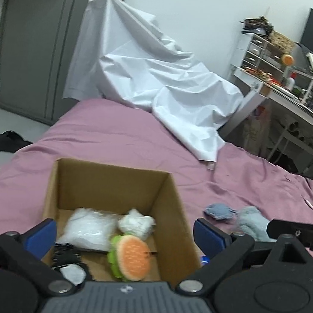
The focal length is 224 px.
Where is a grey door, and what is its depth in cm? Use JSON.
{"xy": [56, 39], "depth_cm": 107.4}
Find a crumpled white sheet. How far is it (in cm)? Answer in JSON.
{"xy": [158, 72], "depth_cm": 78.1}
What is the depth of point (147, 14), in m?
0.845
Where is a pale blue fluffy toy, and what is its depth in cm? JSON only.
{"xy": [250, 222], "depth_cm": 29.1}
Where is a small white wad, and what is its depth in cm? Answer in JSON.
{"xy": [136, 222], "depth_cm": 29.5}
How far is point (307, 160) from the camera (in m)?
0.928
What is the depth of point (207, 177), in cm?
48.3
